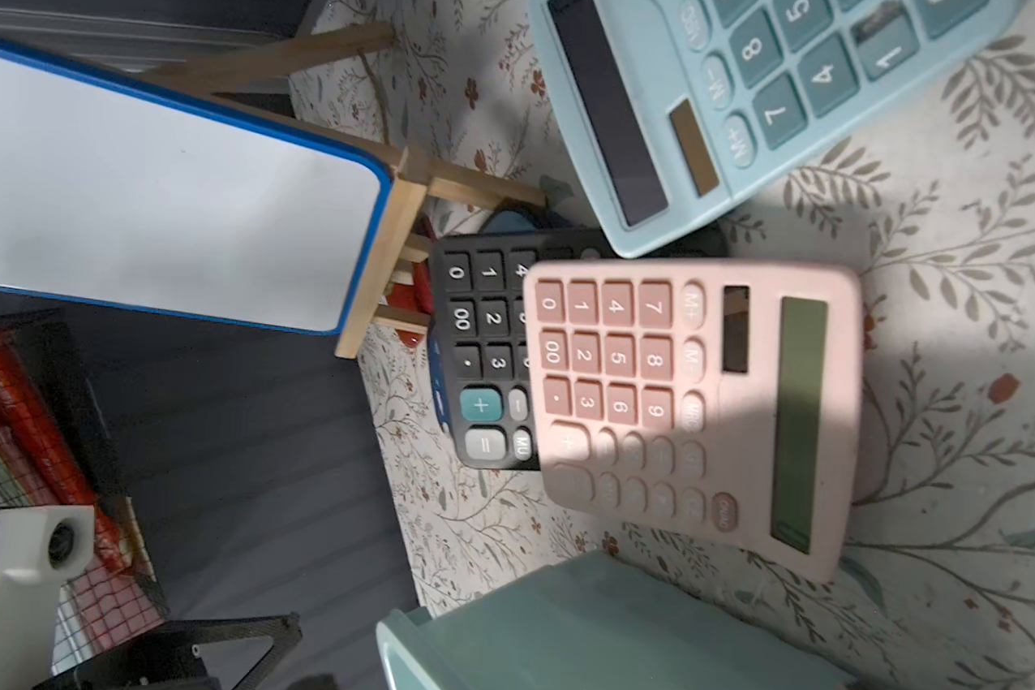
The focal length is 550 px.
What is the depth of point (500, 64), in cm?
32.2
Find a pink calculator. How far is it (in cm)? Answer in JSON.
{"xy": [676, 390], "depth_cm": 24.0}
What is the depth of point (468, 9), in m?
0.33
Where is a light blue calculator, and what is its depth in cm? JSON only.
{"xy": [742, 45], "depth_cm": 18.7}
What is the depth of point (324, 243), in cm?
31.8
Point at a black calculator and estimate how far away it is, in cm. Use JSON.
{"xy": [482, 339], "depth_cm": 28.1}
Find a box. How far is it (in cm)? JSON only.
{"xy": [636, 678], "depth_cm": 24.7}
